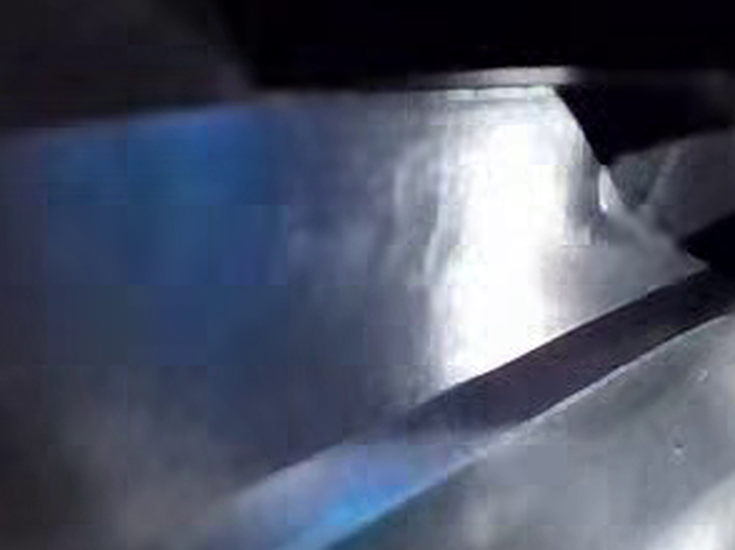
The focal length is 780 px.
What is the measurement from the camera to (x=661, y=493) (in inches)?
4.37

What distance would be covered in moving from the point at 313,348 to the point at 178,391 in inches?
0.56

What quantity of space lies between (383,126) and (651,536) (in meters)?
0.075

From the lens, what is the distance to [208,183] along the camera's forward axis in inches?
2.99

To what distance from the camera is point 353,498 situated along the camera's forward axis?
87mm

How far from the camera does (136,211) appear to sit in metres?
0.073

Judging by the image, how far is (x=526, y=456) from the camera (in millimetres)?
99

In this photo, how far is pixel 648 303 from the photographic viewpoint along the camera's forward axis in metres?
0.102

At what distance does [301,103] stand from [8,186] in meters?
0.025

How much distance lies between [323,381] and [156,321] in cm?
1.8

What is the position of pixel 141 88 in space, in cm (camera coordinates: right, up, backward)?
(-1.8, 1.5, -7.3)

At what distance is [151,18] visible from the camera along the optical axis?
2.89 inches

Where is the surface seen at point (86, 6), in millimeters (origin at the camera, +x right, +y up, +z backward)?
(-21, 21, -72)

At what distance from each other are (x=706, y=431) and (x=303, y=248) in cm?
7.3

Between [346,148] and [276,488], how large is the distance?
0.116 feet

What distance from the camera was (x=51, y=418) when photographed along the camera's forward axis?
0.067m

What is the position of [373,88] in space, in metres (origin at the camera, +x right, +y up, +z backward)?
(0.001, 0.018, -0.082)

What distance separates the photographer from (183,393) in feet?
0.242
